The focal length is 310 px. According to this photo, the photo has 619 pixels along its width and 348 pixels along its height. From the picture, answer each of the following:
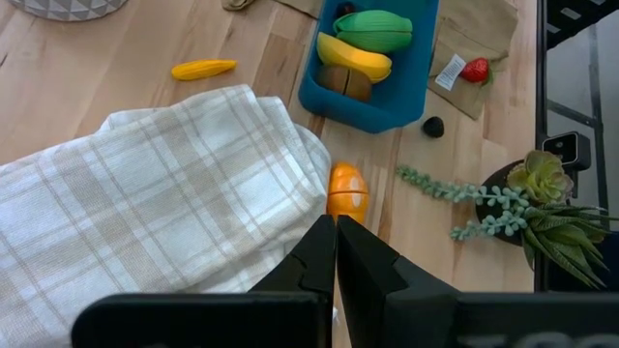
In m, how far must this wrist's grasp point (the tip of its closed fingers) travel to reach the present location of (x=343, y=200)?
0.20

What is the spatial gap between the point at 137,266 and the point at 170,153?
0.10 m

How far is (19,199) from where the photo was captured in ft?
0.74

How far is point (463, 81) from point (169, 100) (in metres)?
0.37

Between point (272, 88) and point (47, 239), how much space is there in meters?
0.24

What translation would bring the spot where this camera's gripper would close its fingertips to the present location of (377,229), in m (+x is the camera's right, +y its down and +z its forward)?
(0.063, 0.039, 0.236)

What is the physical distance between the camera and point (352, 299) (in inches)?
3.28

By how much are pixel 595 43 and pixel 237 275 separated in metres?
2.79

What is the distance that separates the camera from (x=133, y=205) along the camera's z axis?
0.835 ft

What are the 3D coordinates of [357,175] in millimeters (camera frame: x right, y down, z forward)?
(47, -2, 322)

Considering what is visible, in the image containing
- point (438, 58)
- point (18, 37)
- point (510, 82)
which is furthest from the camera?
point (510, 82)

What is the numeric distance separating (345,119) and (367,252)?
0.918 feet

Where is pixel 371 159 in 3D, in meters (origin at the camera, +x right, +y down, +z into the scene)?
(0.070, -0.020, 0.362)

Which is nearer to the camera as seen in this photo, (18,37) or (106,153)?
(106,153)

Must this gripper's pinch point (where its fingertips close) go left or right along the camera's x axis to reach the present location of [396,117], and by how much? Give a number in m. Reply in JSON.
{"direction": "right", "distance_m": 0.074}

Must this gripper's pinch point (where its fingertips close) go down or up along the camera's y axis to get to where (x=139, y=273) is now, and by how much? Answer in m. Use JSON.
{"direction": "down", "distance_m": 0.056}

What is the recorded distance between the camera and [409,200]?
36.6 cm

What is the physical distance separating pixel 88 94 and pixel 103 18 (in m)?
0.08

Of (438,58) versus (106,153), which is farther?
(438,58)

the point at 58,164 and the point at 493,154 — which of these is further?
the point at 493,154

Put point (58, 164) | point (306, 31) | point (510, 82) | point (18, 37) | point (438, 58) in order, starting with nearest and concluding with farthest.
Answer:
1. point (58, 164)
2. point (18, 37)
3. point (306, 31)
4. point (438, 58)
5. point (510, 82)

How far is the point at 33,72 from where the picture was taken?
276 millimetres

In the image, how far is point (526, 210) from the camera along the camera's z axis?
31.9 cm

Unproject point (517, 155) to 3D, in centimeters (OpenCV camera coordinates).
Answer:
(28.8, -3.1, 43.4)

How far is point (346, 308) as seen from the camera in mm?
90

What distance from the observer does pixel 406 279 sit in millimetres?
63

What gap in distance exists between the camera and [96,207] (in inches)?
9.55
